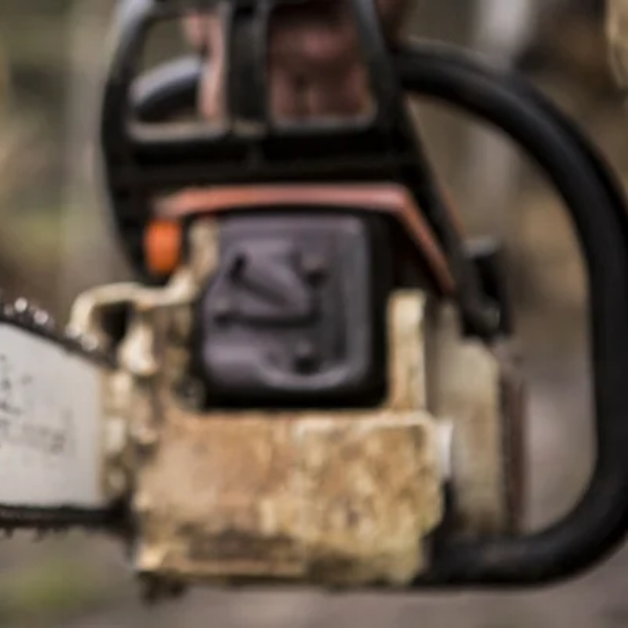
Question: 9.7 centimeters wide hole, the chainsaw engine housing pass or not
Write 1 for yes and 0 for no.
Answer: 0

